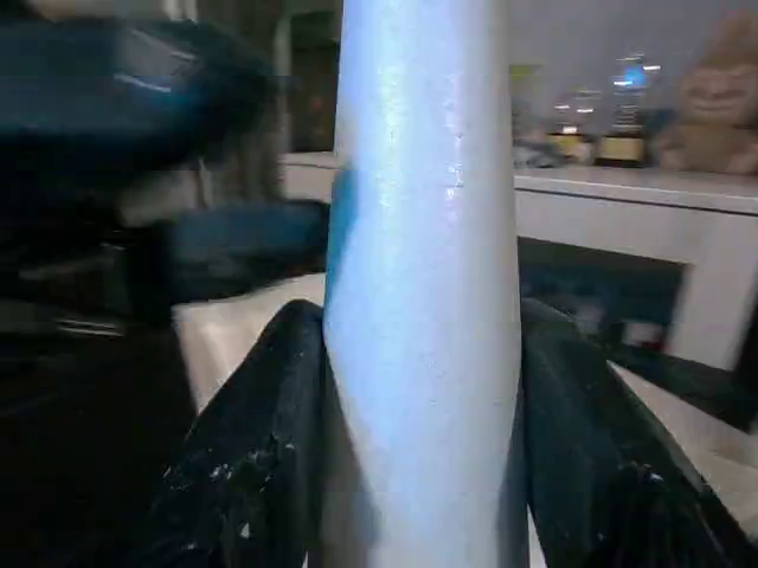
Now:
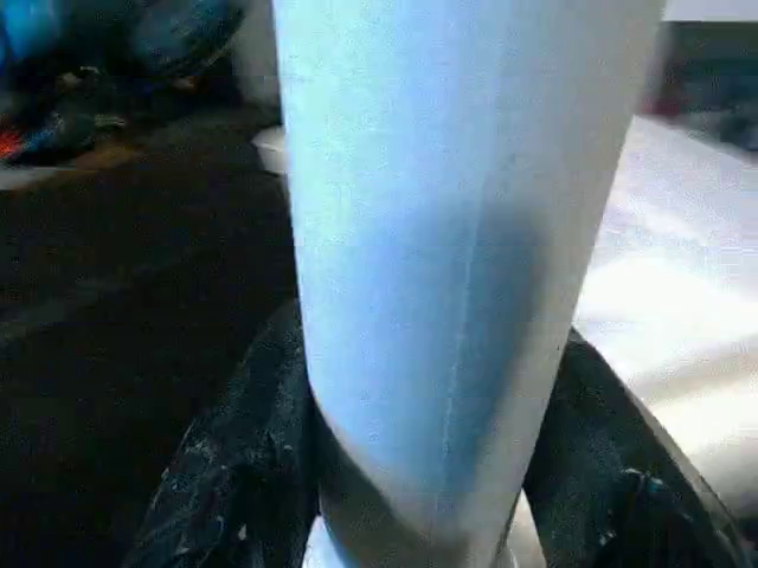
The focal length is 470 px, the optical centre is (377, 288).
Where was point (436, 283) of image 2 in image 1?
[490, 390]
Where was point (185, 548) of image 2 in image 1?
on the gripper
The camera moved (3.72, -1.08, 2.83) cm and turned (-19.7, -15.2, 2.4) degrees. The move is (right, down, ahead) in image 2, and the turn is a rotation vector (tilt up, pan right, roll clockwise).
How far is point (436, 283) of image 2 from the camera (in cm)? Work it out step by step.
Same point in image 1: (490, 390)
Lens distortion: small
With the camera's turn undone = (490, 390) rotated by (19.7, 15.2, -2.4) degrees = (634, 220)
Parallax in x = 634 - 436 = 198 px
Pixels from centre = 634 - 377 = 257 px
Depth = (focal length * move right - pixels from centre * move ahead) / parallax = (470 * 3.72 - 257 * 2.83) / 198 = (1748.4 - 727.31) / 198 = 1021.09 / 198 = 5.2 cm
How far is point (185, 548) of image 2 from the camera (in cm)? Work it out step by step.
Same point in image 1: it moves with the camera, so can't triangulate
Depth: about 5.1 cm
